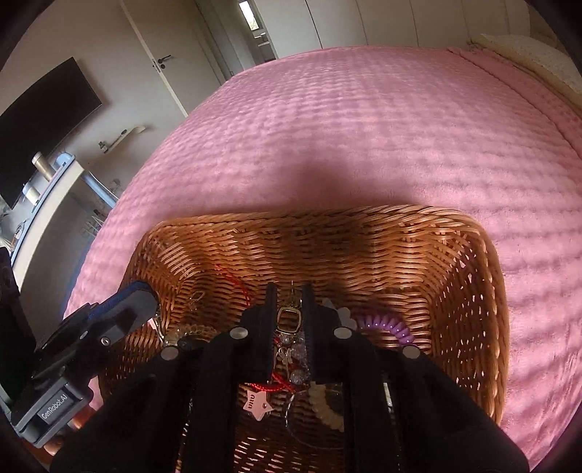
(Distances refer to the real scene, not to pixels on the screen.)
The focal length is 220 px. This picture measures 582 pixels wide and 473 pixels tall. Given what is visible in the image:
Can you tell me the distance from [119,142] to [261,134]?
1.569 meters

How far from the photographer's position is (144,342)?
0.533 ft

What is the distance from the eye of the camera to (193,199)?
30.3 cm

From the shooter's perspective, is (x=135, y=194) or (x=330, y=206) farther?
(x=135, y=194)

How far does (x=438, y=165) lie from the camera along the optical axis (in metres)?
0.208

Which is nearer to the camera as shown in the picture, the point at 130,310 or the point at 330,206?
the point at 130,310

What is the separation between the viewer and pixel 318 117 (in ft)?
1.103

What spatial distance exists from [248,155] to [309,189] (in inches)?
5.57

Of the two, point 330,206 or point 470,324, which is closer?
point 470,324

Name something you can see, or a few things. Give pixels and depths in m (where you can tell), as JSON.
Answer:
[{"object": "honey-brown woven wicker basket", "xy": [363, 237], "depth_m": 0.140}, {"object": "bright pink bedspread", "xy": [363, 127], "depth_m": 0.285}, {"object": "purple coil hair tie", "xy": [385, 324]}]

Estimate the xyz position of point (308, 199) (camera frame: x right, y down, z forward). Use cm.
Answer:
(1.9, -3.8, 23.3)

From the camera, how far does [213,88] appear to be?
207.9 centimetres

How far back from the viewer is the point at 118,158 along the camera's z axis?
1242 millimetres

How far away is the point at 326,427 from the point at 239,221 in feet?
0.516

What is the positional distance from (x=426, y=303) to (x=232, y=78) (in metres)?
1.170

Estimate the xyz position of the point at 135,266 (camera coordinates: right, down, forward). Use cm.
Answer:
(-14.9, 2.9, 17.7)

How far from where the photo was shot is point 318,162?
0.265 metres

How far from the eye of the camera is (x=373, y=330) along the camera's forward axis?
139 millimetres
